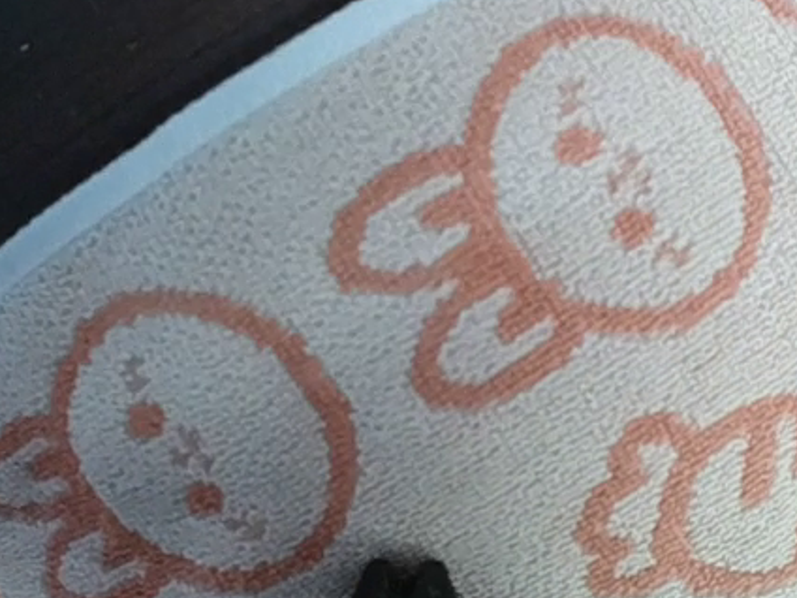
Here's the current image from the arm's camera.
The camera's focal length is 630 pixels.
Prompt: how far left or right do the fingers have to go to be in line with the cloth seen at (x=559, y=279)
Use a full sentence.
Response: The left-right offset of the cloth seen at (x=559, y=279) with respect to the end effector is 21 mm to the right.

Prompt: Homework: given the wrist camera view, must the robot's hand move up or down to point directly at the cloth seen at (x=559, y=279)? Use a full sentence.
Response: For the jaws to point directly at the cloth seen at (x=559, y=279), the camera frame direction is up.

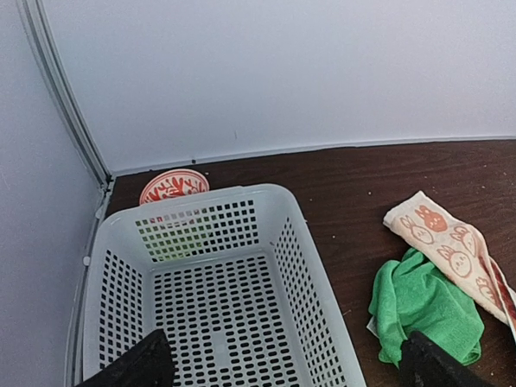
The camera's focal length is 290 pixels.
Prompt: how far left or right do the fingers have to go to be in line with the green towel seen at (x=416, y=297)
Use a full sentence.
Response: The left-right offset of the green towel seen at (x=416, y=297) with respect to the end effector is 173 mm to the right.

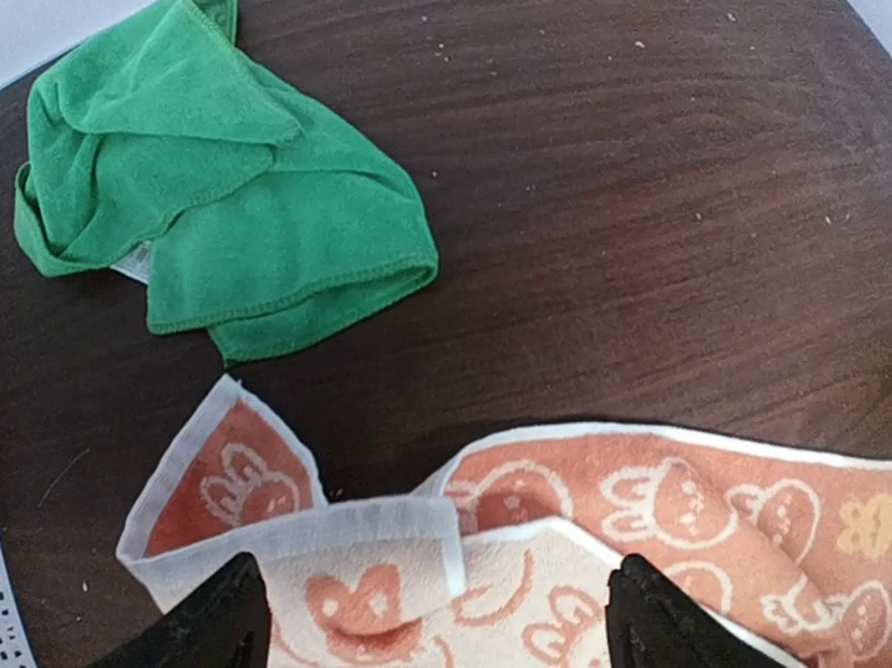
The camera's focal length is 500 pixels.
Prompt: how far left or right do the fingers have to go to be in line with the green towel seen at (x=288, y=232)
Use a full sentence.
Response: The left-right offset of the green towel seen at (x=288, y=232) with respect to the end effector is 74 mm to the left.

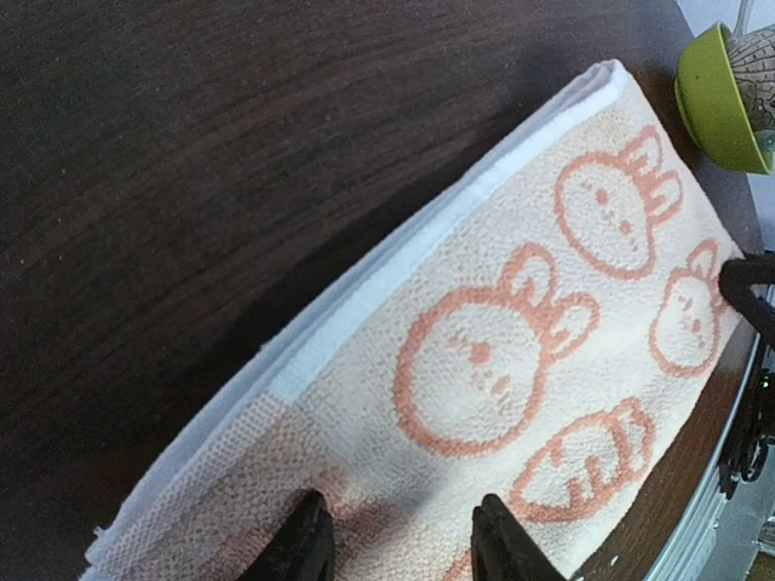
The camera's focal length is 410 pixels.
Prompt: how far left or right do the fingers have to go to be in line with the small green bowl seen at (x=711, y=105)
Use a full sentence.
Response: The left-right offset of the small green bowl with respect to the end effector is 190 mm to the right.

